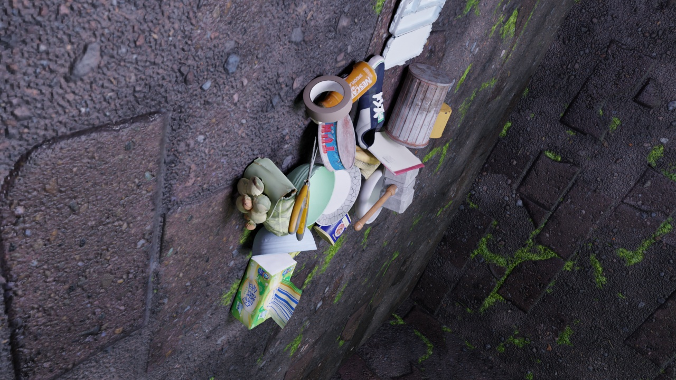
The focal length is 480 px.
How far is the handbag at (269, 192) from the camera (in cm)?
97.2
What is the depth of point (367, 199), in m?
1.450
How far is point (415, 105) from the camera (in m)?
1.259
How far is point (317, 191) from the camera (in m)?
1.056
